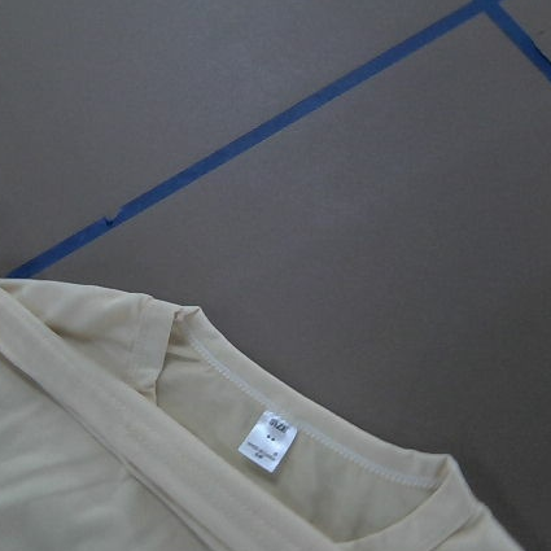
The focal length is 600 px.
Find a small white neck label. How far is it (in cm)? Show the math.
Pixel: (269, 440)
Endpoints: (254, 462), (283, 419)
Apparent size = √((283 − 254)² + (462 − 419)²) = 52 px
Physical size ≈ 2.6 cm
Distance = focal length × physical size / apparent size = 600 × 2.6 / 52 = 30.0 cm
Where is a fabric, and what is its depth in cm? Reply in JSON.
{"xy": [53, 428], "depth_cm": 32.2}
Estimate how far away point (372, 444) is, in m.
0.295
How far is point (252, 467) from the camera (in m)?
0.301
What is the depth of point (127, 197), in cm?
36.0
